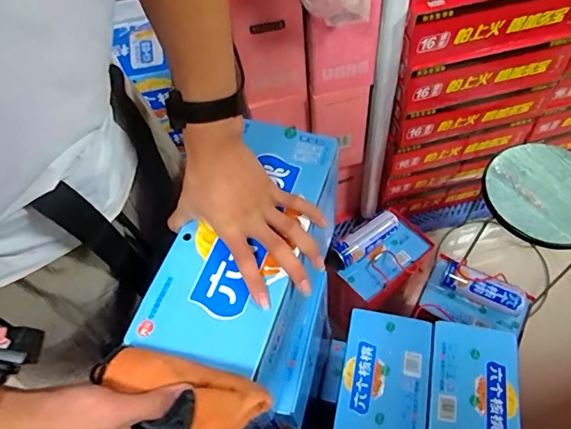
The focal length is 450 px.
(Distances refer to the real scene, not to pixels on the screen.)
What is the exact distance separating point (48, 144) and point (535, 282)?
1.438 metres

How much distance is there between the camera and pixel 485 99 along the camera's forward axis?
104.4 cm

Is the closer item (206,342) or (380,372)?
(206,342)

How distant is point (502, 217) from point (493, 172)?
12.5 cm

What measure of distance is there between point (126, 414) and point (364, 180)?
3.323ft

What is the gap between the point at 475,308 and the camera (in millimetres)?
975

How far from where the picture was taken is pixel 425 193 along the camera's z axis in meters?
1.401

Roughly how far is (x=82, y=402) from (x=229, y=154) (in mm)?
254

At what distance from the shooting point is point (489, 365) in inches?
27.81

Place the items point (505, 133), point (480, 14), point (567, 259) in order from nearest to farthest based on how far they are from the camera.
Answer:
point (480, 14), point (505, 133), point (567, 259)

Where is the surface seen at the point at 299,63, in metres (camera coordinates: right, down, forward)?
(0.029, -0.298, 0.895)

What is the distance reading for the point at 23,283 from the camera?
1.563 ft

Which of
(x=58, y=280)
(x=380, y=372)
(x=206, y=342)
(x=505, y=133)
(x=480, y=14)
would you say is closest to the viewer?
(x=206, y=342)

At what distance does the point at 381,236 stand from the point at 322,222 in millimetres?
560

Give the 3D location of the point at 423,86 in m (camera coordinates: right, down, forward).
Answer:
(0.295, -0.273, 0.942)

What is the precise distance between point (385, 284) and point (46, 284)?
729mm

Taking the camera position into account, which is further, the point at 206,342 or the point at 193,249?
the point at 193,249

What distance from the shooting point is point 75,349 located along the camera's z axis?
1.877ft

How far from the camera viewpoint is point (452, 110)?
1038mm

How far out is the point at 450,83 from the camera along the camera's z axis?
96.6 centimetres

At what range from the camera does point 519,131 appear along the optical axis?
118.4cm

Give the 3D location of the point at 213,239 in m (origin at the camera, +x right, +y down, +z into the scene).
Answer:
(-0.079, 0.028, 0.505)

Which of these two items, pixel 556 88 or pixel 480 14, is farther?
pixel 556 88
